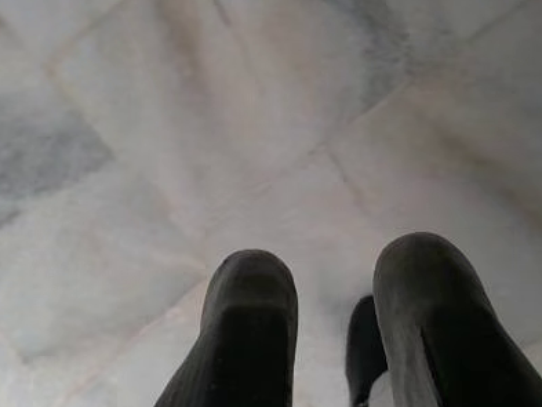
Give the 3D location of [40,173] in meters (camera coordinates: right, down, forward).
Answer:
(-0.273, -0.035, 0.689)

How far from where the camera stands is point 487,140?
644mm

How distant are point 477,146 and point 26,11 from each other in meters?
0.559

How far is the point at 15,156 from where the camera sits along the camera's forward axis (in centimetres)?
69.5

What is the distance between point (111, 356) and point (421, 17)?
0.535 metres

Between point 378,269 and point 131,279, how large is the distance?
59.9 centimetres

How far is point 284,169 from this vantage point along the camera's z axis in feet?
2.174

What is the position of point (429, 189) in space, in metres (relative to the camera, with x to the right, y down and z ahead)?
(0.181, -0.015, 0.644)

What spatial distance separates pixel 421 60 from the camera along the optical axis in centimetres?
66.2

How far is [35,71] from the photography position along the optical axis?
70.5 centimetres

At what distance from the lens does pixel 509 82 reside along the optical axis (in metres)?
0.648

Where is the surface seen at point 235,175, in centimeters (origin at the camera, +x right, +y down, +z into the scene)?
(-4.2, -3.1, 66.6)

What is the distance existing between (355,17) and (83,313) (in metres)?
0.470

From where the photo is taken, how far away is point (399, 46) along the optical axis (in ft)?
2.185

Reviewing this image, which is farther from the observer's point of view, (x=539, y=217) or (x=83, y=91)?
(x=83, y=91)

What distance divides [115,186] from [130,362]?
0.675ft

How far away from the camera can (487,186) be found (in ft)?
2.093

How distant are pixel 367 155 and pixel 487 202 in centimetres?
14.6

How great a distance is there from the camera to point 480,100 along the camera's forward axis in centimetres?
64.9
